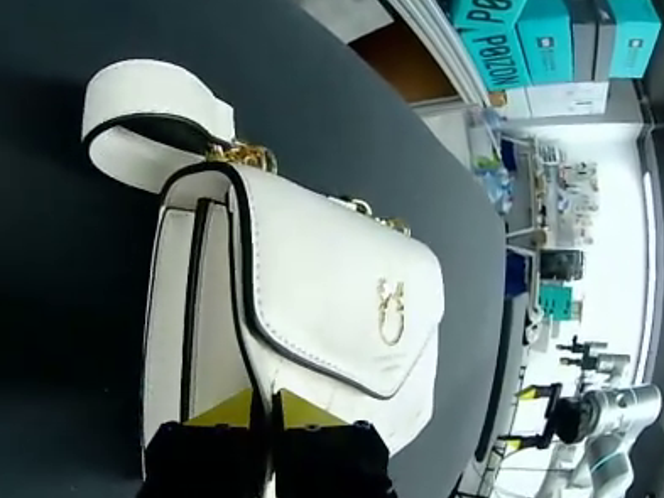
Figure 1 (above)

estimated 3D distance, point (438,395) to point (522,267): 4.92 m
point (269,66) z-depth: 0.19 m
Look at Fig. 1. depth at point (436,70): 1.08 m
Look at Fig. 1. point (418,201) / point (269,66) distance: 0.22 m
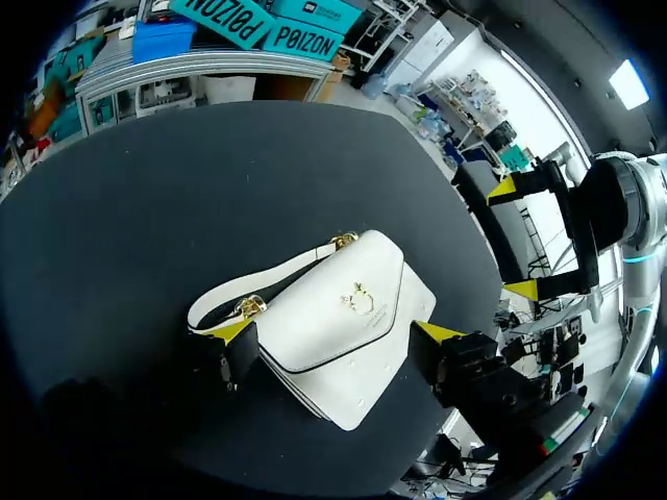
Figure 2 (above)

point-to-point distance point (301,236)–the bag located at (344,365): 0.16 m
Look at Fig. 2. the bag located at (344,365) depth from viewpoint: 0.17 m
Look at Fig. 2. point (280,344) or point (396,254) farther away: point (396,254)
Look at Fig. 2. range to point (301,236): 0.27 m
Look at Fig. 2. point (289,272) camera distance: 0.24 m
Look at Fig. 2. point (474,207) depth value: 0.91 m
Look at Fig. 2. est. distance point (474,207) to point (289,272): 1.02 m
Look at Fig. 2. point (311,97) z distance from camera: 0.86 m
